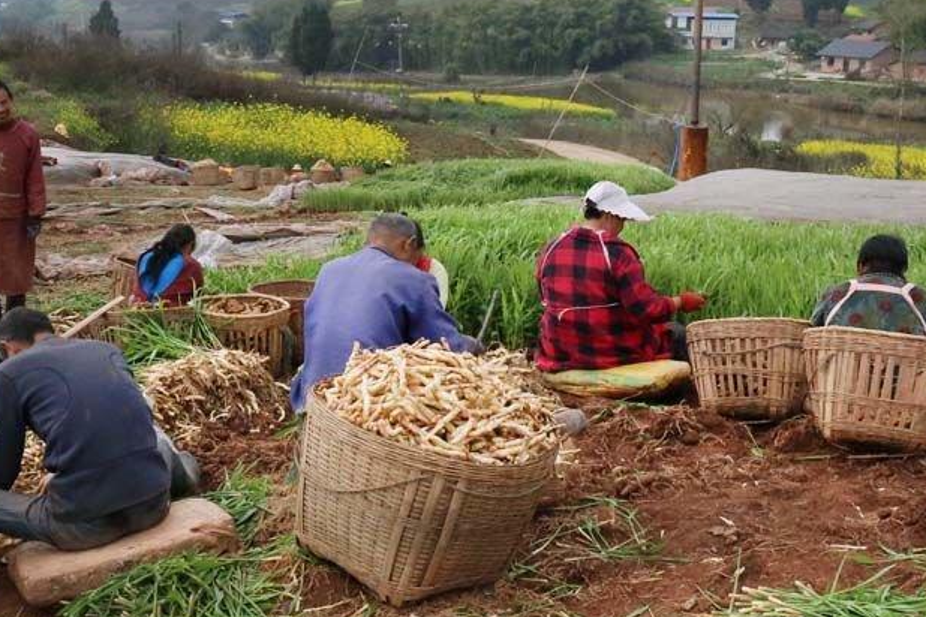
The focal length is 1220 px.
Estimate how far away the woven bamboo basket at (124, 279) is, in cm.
716.8
